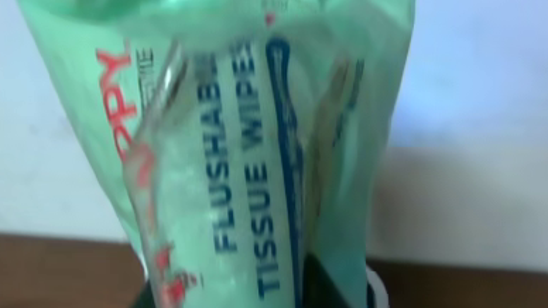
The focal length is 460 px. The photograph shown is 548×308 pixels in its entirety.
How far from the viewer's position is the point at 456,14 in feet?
0.832

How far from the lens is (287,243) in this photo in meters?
0.071

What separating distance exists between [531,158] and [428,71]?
0.307ft

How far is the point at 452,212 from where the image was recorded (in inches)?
13.85

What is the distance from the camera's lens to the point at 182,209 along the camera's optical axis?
0.069m

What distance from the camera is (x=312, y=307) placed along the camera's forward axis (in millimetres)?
74

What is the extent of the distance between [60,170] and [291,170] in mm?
365

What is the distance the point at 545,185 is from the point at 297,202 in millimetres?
305

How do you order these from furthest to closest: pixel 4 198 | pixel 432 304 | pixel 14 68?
1. pixel 4 198
2. pixel 432 304
3. pixel 14 68

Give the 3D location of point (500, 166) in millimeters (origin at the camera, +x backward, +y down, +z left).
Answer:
(-317, 7, -147)

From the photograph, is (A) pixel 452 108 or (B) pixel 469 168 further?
(B) pixel 469 168

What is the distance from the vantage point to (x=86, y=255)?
43.1 centimetres

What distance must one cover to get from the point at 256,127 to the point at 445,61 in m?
0.234

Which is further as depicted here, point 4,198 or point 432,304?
point 4,198

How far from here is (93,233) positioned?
1.451 ft

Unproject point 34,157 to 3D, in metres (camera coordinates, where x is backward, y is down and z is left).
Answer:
(-0.377, 0.003, 0.207)

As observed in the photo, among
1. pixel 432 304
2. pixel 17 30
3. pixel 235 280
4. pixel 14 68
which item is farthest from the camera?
pixel 432 304

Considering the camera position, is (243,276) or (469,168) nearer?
(243,276)

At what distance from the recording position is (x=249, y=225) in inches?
2.71

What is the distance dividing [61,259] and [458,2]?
0.397 m

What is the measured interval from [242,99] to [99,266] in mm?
402

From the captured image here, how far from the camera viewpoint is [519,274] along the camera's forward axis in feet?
1.265

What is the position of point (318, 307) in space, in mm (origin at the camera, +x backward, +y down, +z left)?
(-74, 24, -7)
